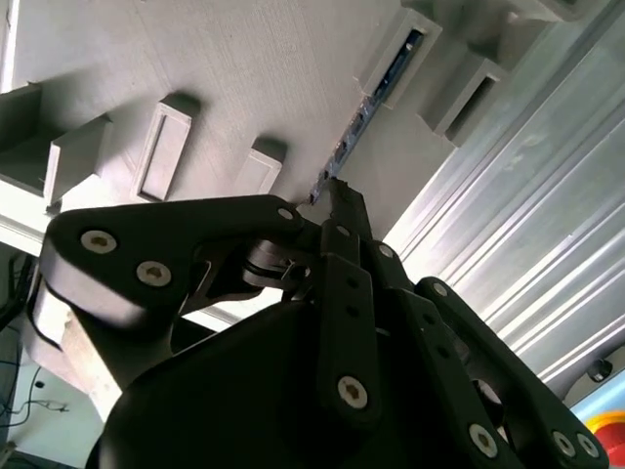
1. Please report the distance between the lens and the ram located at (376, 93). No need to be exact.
Its depth is about 16 cm.
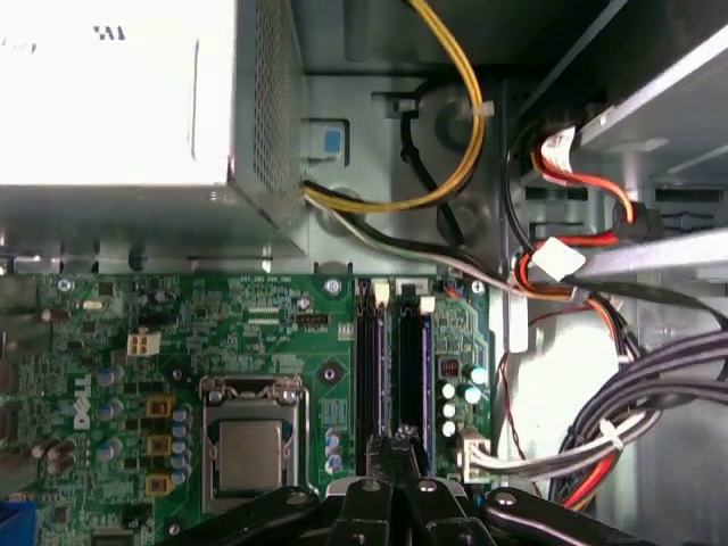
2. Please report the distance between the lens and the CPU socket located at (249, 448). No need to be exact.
Its depth is about 22 cm.
